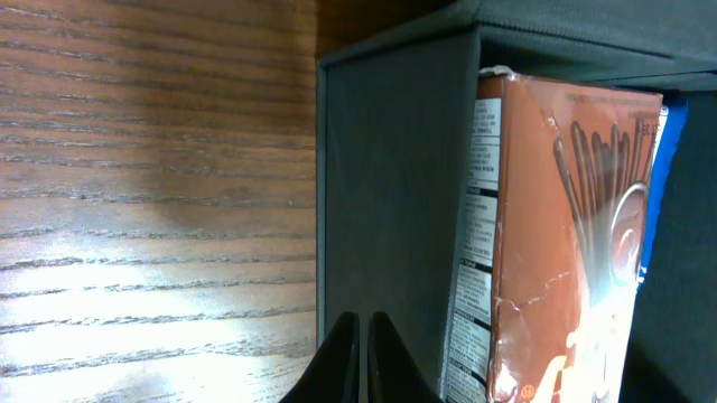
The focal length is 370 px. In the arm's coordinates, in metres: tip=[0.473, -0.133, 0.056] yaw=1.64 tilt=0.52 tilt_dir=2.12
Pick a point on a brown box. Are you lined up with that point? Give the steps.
Brown box: pixel (564, 133)
Where the gripper would land: (287, 251)
Offset right in the image ≈ 0.039 m
Offset up in the image ≈ 0.051 m
Image right, in the arm's axes = (cos(yaw), sin(yaw)) = (cos(1.64), sin(1.64)) = (-0.069, 0.998)
Image up, in the arm's axes = (-sin(yaw), cos(yaw)) = (-0.998, -0.069)
Move = offset right × image right + offset up × image up = 0.039 × (-0.069, 0.998) + 0.051 × (-0.998, -0.069) = (-0.054, 0.035) m
Target = tip + move = (0.473, -0.133) + (-0.054, 0.035) = (0.419, -0.098) m
Distance to move = √((-0.054)² + 0.035²) = 0.064 m
Lined up (within 0.02 m)? 0.064 ≥ 0.02, so no
